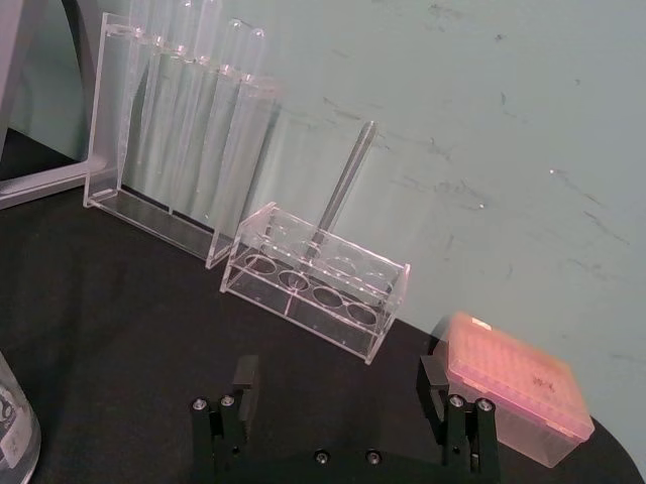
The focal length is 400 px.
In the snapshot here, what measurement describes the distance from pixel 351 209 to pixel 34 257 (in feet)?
0.934

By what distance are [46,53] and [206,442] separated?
20.24 inches

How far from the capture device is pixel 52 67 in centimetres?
45.5

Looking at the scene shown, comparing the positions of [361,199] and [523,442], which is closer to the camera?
[523,442]

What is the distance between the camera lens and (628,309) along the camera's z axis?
14.32 inches

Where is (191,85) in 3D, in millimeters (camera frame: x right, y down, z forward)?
(-131, -159, 400)

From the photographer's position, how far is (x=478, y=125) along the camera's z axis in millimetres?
345

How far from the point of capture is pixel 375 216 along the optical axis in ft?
1.323

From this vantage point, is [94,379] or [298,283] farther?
[298,283]

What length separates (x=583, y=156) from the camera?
1.080 ft

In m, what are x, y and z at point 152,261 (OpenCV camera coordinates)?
(-0.158, 0.018, 0.374)

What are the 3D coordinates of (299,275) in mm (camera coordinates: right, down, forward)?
(-22, 35, 413)

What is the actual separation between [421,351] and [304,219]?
18.3cm

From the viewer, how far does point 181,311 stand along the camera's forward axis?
1.096ft

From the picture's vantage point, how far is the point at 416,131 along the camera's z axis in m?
0.362

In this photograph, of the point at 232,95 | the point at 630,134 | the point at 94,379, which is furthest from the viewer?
the point at 232,95

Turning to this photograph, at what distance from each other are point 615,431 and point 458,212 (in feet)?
0.943

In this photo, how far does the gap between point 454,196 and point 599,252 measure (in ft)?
0.446

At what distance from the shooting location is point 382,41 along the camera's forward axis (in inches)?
13.52

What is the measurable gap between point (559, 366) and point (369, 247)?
21.0 centimetres

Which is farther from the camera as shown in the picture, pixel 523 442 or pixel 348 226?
pixel 348 226

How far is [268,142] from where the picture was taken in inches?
16.10

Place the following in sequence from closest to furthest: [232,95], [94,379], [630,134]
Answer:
[94,379] → [630,134] → [232,95]
